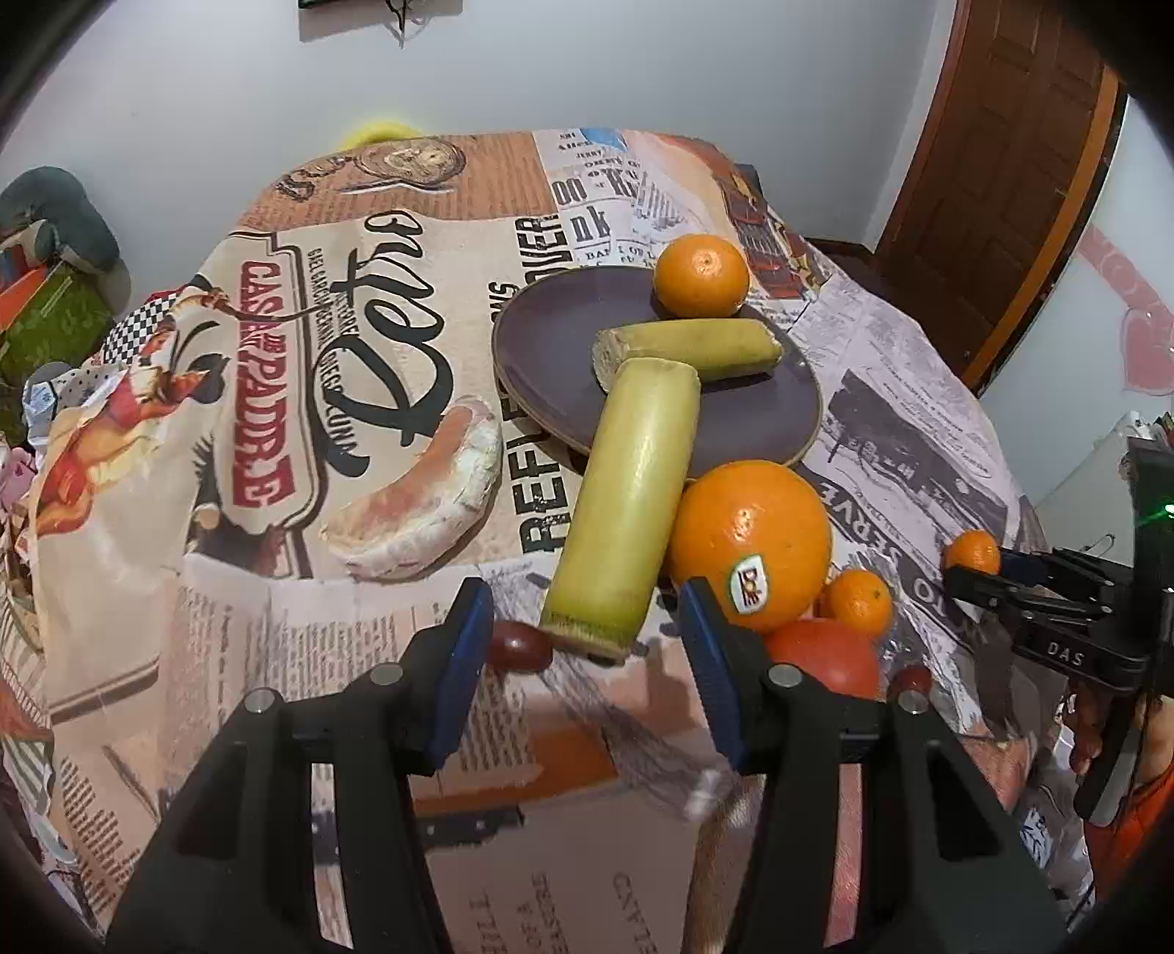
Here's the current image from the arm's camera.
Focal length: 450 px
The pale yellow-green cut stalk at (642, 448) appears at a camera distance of 15.9 centimeters.
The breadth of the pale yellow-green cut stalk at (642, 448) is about 3.4 centimeters.
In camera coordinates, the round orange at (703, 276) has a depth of 26.1 centimeters.
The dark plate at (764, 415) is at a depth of 24.1 centimeters.
